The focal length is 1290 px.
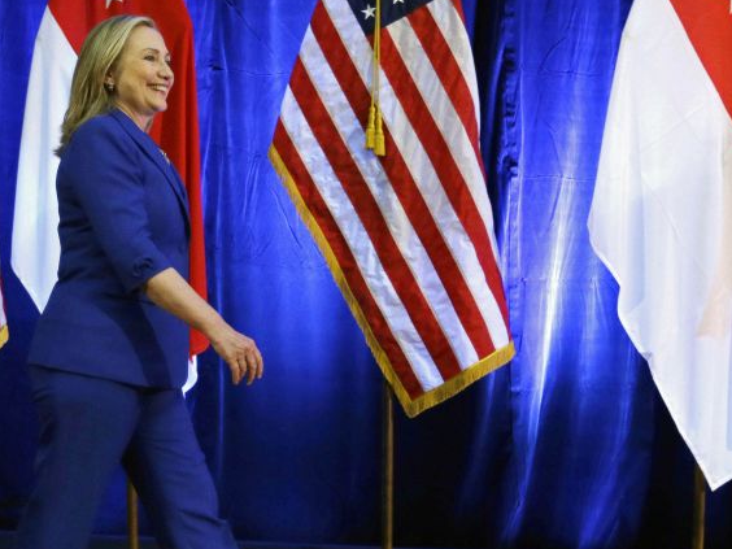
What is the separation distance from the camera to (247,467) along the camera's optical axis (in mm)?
4299

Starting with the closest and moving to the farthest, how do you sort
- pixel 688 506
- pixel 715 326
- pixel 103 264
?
pixel 103 264, pixel 715 326, pixel 688 506

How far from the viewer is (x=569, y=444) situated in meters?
4.09

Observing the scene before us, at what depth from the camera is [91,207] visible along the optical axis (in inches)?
106

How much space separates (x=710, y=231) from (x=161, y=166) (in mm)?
1434

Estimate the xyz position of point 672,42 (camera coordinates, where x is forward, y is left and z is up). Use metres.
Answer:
(3.40, -0.82, 0.62)

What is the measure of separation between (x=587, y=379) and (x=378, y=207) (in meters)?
1.03

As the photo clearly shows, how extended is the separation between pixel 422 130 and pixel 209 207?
1063mm

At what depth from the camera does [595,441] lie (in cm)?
407

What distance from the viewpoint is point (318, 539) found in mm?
4247

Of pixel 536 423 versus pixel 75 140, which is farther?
pixel 536 423

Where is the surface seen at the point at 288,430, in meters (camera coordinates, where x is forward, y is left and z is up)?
(4.28, 0.25, -0.51)

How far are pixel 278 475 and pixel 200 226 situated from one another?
0.96 metres

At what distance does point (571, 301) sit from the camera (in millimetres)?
4097

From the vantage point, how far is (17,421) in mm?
4501

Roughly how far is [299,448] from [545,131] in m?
1.31

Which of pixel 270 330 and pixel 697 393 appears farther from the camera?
pixel 270 330

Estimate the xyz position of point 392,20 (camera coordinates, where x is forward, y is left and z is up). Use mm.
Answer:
(3520, -73, 695)

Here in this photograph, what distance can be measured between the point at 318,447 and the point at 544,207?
1078 mm

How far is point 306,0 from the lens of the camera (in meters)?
4.31

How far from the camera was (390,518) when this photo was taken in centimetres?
357

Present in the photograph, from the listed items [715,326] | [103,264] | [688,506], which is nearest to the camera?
[103,264]

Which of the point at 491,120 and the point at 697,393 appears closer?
the point at 697,393
